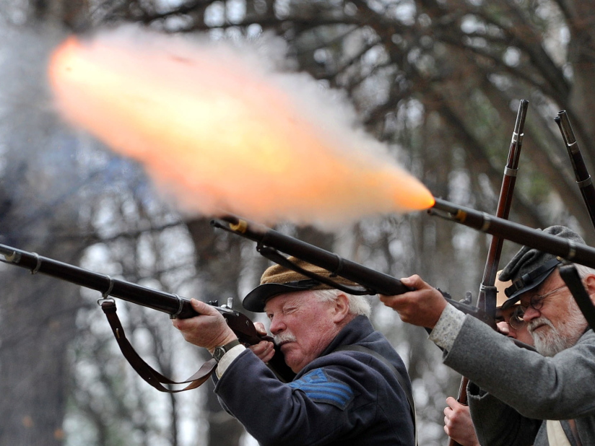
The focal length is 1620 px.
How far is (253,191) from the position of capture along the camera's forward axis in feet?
28.8

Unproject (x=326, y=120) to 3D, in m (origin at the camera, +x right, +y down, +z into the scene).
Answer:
(0.18, -0.62, 9.88)

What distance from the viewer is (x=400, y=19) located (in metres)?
23.3

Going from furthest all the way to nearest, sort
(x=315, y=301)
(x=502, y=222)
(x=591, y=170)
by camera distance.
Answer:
(x=591, y=170) > (x=315, y=301) > (x=502, y=222)

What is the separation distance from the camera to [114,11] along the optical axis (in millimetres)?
21623

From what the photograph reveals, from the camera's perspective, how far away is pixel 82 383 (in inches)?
2112

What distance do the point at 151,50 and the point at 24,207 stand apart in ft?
40.0

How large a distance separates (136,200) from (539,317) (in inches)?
633

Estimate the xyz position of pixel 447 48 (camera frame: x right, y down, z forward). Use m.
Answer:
(2.26, -2.63, 24.45)

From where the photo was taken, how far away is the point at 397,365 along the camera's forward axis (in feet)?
30.5

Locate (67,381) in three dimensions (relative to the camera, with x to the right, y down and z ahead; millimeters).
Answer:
(-4654, 3208, 32841)

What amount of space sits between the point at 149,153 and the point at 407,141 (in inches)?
639

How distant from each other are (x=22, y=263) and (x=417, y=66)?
18.9m

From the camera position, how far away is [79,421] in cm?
6028

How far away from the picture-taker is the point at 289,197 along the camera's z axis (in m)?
8.75

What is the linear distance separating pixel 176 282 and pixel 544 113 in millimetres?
6826

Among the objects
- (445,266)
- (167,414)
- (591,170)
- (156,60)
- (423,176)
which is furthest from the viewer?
(167,414)

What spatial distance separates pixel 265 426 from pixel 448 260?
2845 centimetres

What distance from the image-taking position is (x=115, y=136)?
11.8 m

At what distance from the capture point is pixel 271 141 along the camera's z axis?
9.22 metres

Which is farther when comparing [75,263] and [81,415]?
[81,415]

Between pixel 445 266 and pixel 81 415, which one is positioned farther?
pixel 81 415

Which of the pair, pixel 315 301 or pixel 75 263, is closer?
pixel 315 301
